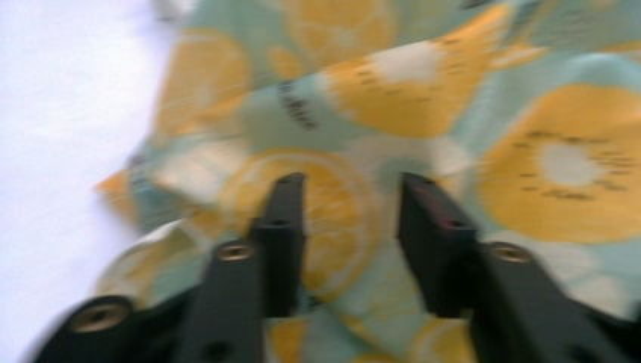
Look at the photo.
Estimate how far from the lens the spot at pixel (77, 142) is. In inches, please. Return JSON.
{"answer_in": 7.5}
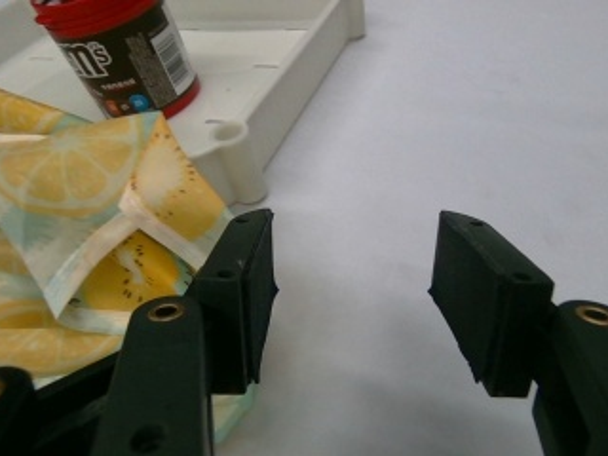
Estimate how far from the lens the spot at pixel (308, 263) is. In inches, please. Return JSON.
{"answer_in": 6.6}
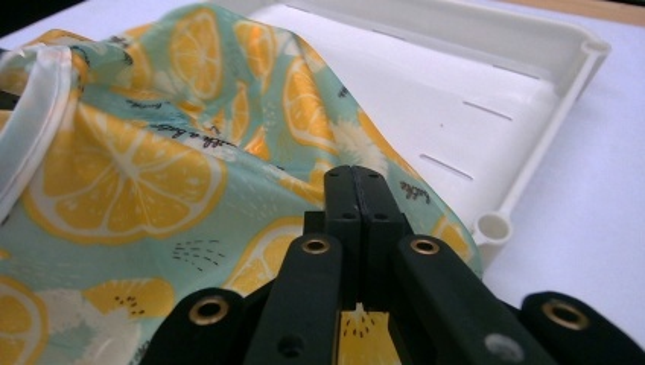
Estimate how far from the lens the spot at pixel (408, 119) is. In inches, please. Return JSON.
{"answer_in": 9.5}
